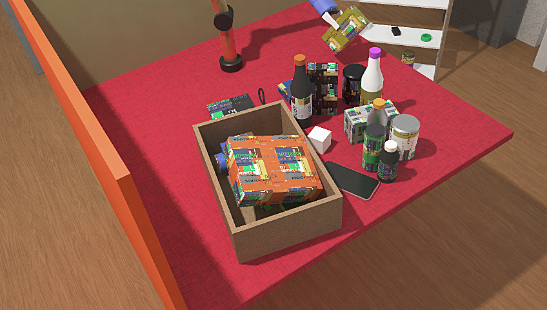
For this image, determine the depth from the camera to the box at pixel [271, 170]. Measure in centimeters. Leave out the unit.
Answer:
111
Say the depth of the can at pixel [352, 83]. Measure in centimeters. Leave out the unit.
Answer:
141
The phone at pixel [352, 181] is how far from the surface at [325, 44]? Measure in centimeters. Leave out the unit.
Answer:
66
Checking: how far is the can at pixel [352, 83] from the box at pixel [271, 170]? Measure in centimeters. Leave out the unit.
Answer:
45
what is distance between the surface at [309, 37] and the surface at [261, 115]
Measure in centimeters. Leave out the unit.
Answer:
57
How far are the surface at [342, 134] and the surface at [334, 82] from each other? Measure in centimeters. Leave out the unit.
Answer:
15
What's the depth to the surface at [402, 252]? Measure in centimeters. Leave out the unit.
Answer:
182
